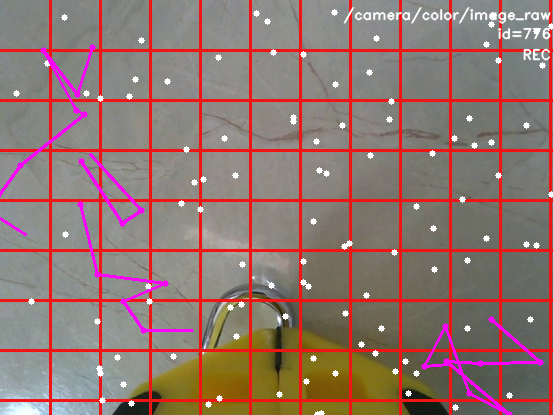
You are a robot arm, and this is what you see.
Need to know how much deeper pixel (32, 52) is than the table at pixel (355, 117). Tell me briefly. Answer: Just about 29 mm.
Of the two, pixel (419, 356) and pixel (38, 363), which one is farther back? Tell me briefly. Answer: My answer is pixel (38, 363).
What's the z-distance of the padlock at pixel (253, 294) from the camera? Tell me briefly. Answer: The camera is 97 mm from the padlock at pixel (253, 294).
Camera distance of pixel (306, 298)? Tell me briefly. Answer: 93 mm.
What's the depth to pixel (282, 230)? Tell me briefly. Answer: Maybe 91 mm.
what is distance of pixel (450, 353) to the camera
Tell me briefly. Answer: About 83 mm.
